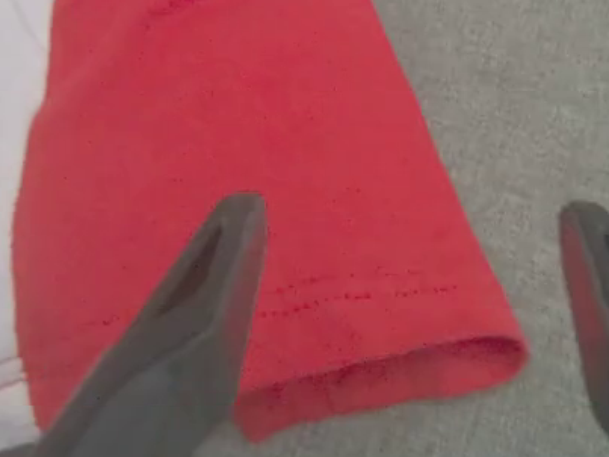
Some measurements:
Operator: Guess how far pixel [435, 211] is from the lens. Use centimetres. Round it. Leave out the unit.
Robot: 16
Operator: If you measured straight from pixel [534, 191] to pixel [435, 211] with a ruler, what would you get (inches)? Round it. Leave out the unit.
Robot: 1
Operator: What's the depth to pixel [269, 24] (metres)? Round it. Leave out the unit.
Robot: 0.19
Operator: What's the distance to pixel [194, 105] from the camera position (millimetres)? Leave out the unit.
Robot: 180
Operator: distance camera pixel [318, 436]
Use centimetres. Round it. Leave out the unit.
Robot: 16
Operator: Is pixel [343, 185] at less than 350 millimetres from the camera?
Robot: Yep
